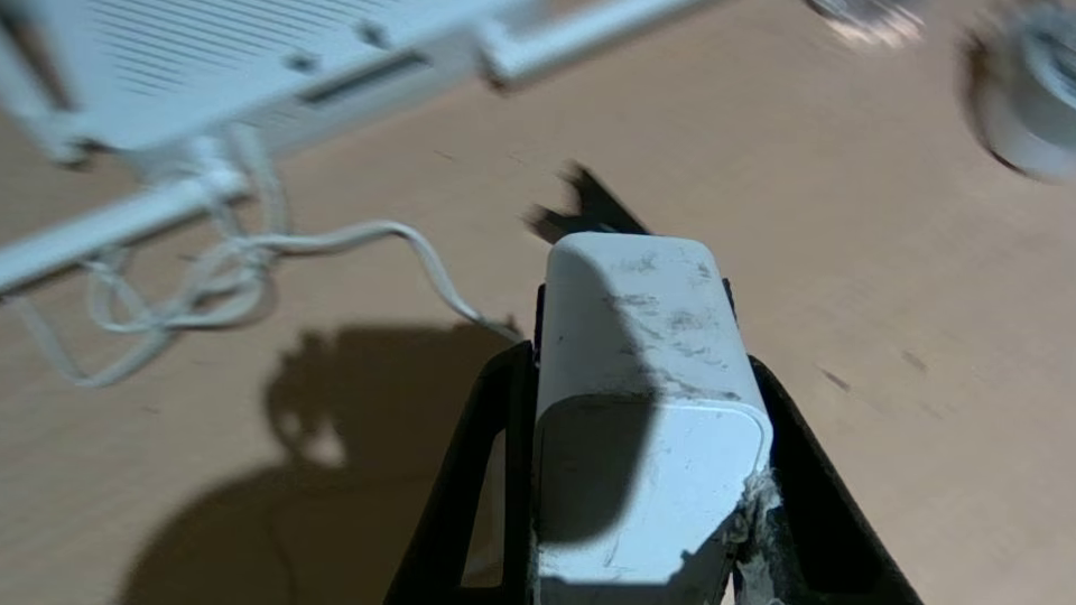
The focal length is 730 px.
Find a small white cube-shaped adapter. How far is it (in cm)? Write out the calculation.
Location: (651, 418)
Opposite edges: (536, 447), (766, 459)
Apparent size = √((766 - 536)² + (459 - 447)²) = 230 px
Real size ≈ 3.0 cm
Distance from the camera = focal length × real size / apparent size = 730 × 3.0 / 230 = 9.5 cm
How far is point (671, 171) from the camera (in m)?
0.341
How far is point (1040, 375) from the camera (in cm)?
31.8
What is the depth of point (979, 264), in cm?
33.3
